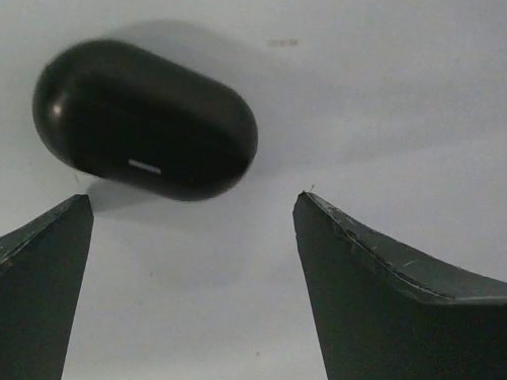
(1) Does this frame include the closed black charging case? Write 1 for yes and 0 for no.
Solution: 1
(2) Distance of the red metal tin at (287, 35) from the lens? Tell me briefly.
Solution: No red metal tin in view, so I can't say.
